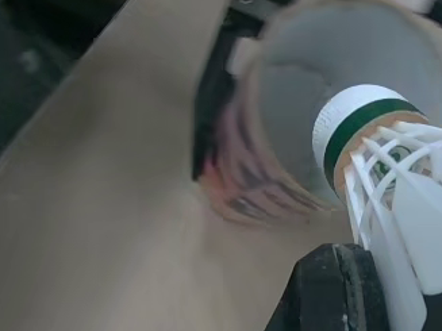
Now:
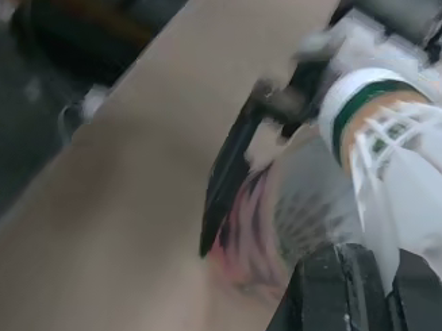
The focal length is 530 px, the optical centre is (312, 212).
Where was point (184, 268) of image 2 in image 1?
[176, 192]
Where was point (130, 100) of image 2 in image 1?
[114, 30]
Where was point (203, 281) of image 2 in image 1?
[197, 204]
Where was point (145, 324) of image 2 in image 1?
[137, 249]
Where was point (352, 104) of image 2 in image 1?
moved
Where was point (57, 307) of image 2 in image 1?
[44, 231]
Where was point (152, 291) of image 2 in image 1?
[143, 216]
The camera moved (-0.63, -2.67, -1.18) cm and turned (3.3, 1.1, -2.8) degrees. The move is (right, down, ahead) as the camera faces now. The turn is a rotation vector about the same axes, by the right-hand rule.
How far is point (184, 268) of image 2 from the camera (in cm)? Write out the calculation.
Same point in image 1: (176, 192)
Lens distortion: small
With the camera's turn undone = (176, 192) rotated by (-3.3, -1.1, 2.8) degrees = (166, 216)
Parallax in y = 216 − 268 = -52 px
Pixels from centre = 216 − 212 = 4 px
Depth = (focal length × move down − pixels from centre × move ahead) ÷ parallax = (530 × (-2.67) − 4 × (-1.18)) ÷ (-52) = (-1415.1 − (-4.72)) ÷ (-52) = -1410.38 ÷ (-52) = 27.1 cm
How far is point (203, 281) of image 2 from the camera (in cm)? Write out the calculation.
Same point in image 1: (197, 204)
Lens distortion: small
With the camera's turn undone = (197, 204) rotated by (-3.3, -1.1, 2.8) degrees = (186, 229)
Parallax in y = 229 − 281 = -52 px
Pixels from centre = 229 − 212 = 17 px
Depth = (focal length × move down − pixels from centre × move ahead) ÷ parallax = (530 × (-2.67) − 17 × (-1.18)) ÷ (-52) = (-1415.1 − (-20.06)) ÷ (-52) = -1395.04 ÷ (-52) = 26.8 cm
